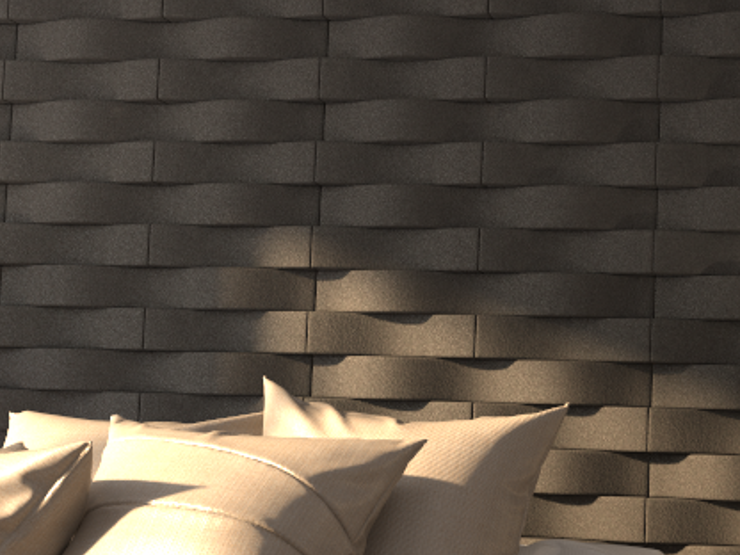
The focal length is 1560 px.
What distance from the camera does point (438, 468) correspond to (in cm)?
291

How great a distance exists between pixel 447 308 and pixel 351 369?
0.86 feet

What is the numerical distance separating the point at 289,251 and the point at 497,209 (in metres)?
0.50

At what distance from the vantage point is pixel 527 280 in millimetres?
3543

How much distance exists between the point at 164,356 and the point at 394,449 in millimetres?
1145

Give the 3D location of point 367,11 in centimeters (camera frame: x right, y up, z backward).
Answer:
(0, 63, -373)

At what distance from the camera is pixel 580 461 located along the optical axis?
345 centimetres

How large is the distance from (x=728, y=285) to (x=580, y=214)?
372 mm

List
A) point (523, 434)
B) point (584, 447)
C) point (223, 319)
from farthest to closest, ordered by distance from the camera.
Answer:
point (223, 319), point (584, 447), point (523, 434)

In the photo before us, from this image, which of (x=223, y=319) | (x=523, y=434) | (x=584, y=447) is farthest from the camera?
(x=223, y=319)

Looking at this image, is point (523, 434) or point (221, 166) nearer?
point (523, 434)

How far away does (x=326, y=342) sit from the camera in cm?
366

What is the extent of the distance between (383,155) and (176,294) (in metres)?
0.59

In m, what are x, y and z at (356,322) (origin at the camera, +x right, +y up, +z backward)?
(-0.03, -0.11, -3.66)

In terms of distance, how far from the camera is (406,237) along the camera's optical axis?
3.66 metres

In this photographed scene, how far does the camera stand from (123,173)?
387 cm

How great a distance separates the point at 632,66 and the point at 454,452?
1090mm

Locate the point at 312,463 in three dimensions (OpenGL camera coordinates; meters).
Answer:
(-0.10, -0.32, -2.74)

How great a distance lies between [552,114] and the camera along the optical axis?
3553 mm

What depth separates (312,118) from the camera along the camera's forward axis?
3.77 m

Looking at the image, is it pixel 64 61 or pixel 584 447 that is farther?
pixel 64 61

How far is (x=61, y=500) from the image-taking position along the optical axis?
269 centimetres

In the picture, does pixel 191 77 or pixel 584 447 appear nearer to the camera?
pixel 584 447
